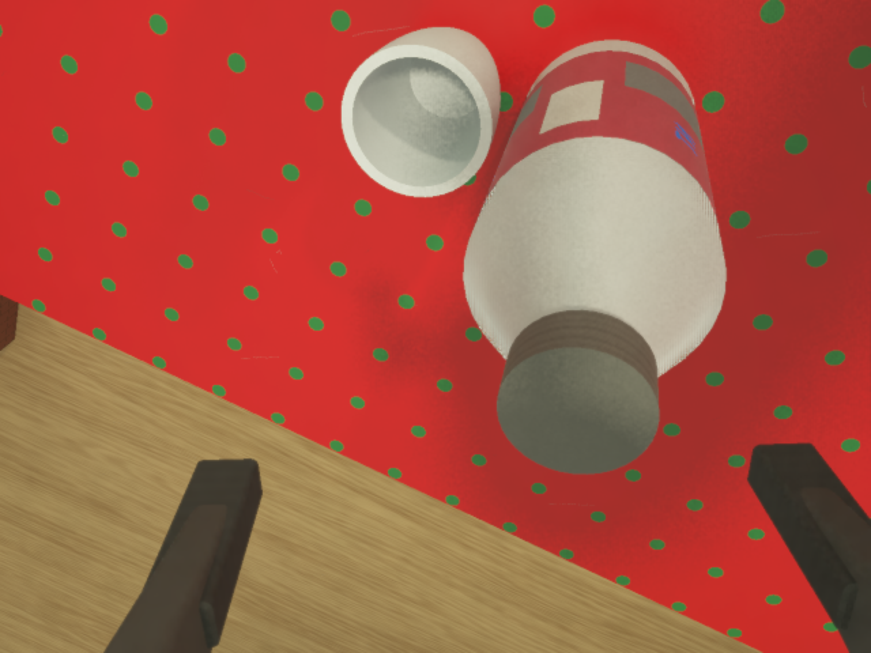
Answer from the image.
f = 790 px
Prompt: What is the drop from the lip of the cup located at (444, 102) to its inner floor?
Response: approx. 5.1 cm

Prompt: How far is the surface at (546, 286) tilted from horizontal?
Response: approx. 61°

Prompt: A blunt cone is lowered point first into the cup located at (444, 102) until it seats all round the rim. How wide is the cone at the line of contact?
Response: approx. 4.0 cm

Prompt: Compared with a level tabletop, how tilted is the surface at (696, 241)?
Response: approx. 61°

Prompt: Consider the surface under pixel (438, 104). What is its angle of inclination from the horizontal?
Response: approx. 0°

